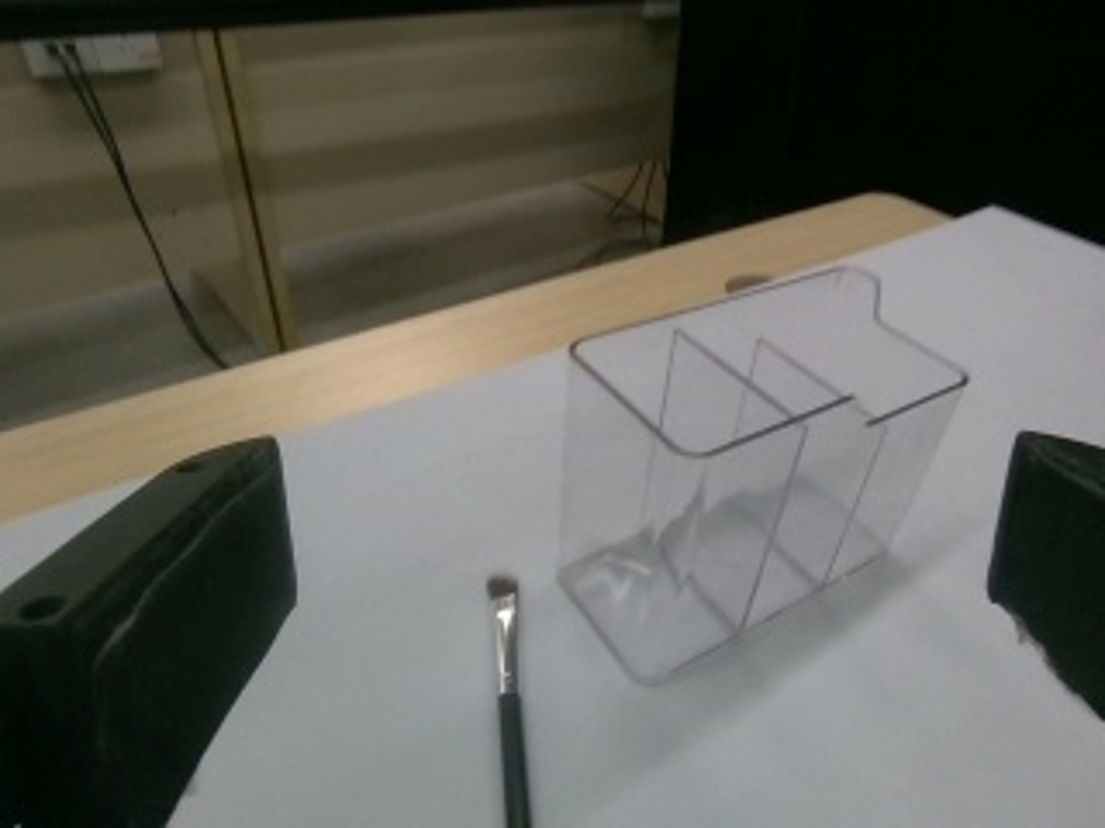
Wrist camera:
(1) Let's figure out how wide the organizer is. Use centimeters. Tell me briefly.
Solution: About 14.3 cm, judging by the image.
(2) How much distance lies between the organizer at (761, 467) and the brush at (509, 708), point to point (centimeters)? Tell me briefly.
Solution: Approximately 10.9 cm.
